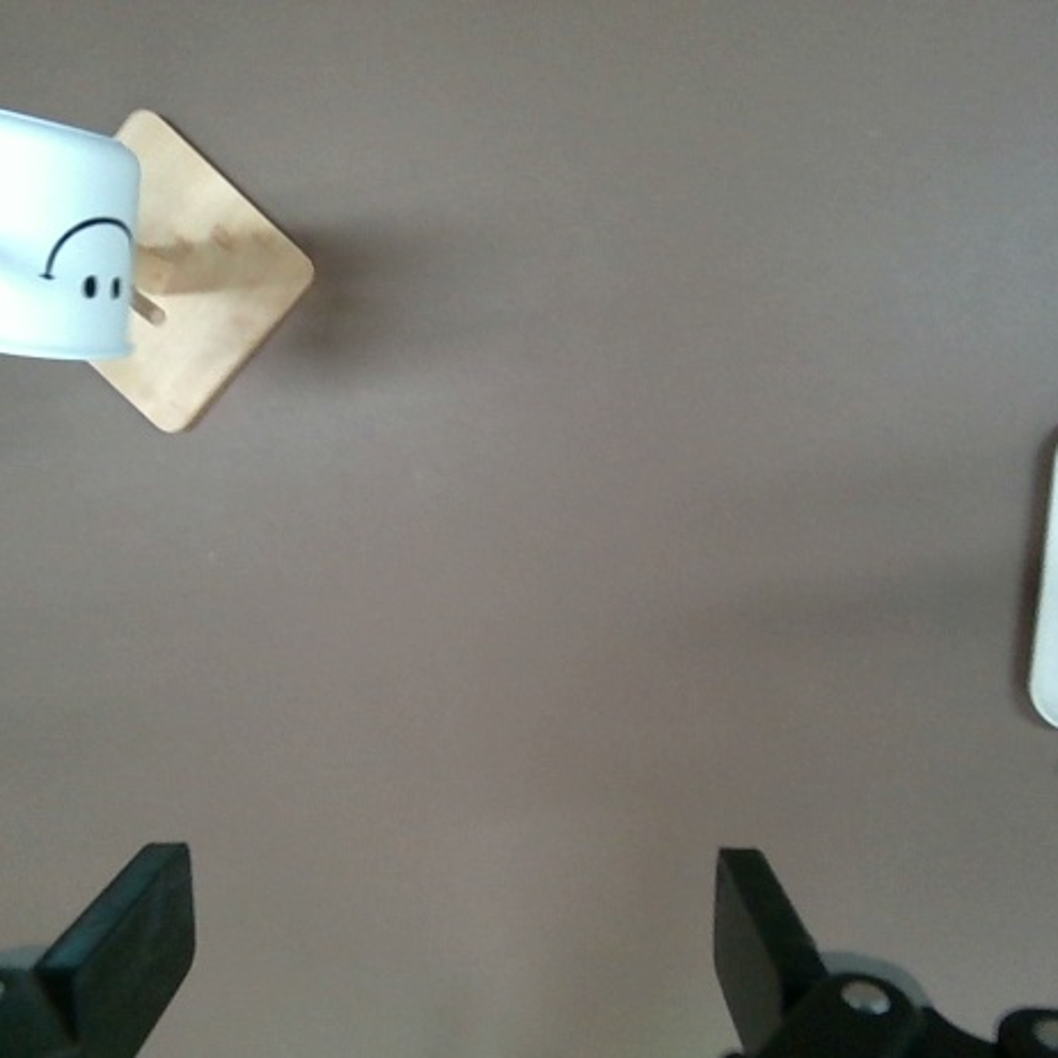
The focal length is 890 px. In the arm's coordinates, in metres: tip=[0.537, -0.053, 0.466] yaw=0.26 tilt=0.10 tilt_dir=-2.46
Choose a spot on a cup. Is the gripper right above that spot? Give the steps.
Cup: pixel (28, 200)
Going straight down, the gripper lands at: (555, 562)
Error right in the picture ≈ -0.175 m
Error up in the picture ≈ 0.174 m
Picture right, in the arm's axes = (cos(yaw), sin(yaw)) = (cos(0.26), sin(0.26)) = (0.966, 0.257)
Picture up, in the arm's axes = (-sin(yaw), cos(yaw)) = (-0.257, 0.966)
Move = error right × picture right + error up × picture up = -0.175 × (0.966, 0.257) + 0.174 × (-0.257, 0.966) = (-0.214, 0.123) m
Goal = tip + move = (0.537, -0.053) + (-0.214, 0.123) = (0.323, 0.070) m
Distance to move = √((-0.214)² + 0.123²) = 0.247 m
Lined up (within 0.02 m)? 0.247 ≥ 0.02, so no
